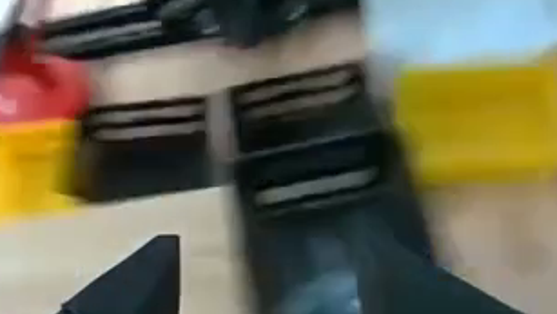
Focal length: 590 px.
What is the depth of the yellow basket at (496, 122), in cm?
56.4
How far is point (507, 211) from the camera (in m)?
0.548
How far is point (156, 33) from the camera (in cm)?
76.9
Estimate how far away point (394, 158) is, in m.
0.420
